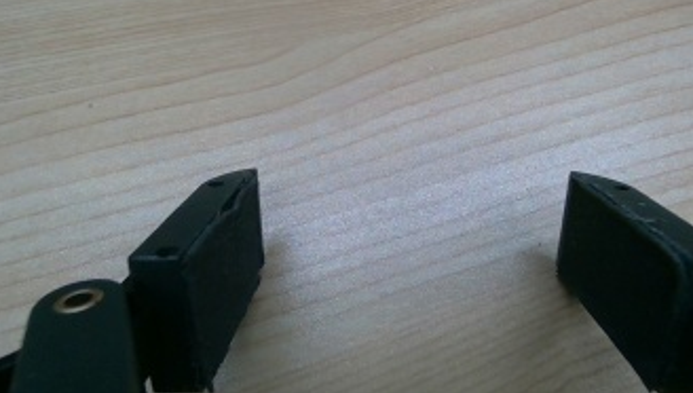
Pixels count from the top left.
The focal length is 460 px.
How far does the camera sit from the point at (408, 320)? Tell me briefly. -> 0.101 metres from the camera.
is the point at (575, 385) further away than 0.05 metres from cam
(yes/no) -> yes
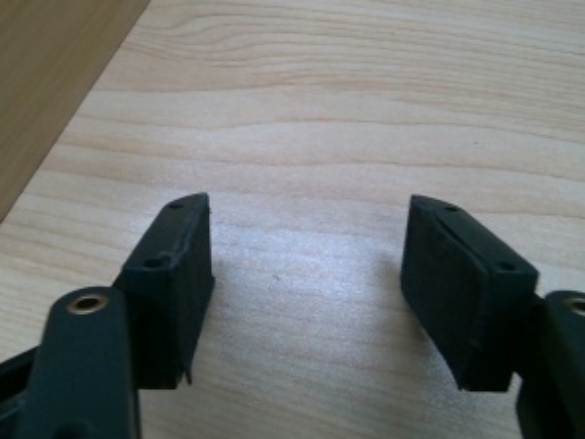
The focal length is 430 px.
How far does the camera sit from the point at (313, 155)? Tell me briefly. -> 0.127 metres from the camera.
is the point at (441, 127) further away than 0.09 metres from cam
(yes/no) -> yes
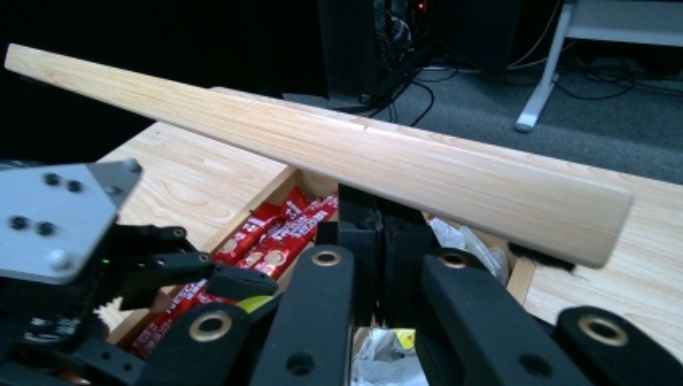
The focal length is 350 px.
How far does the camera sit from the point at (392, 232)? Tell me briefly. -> 0.080 metres from the camera.
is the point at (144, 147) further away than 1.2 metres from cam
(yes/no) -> no
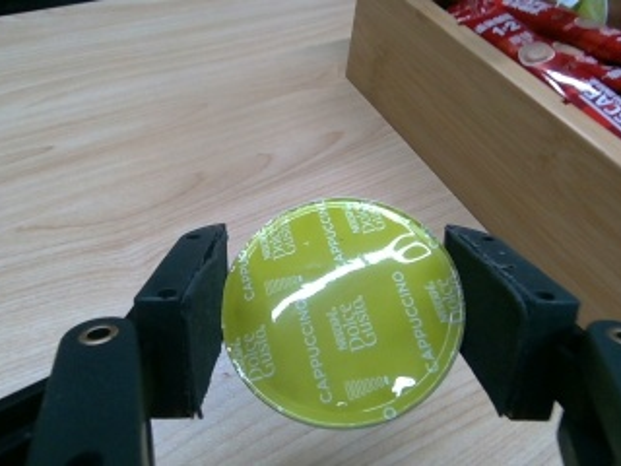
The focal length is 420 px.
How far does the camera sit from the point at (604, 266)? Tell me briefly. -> 0.176 metres from the camera.
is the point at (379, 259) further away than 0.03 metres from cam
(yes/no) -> yes
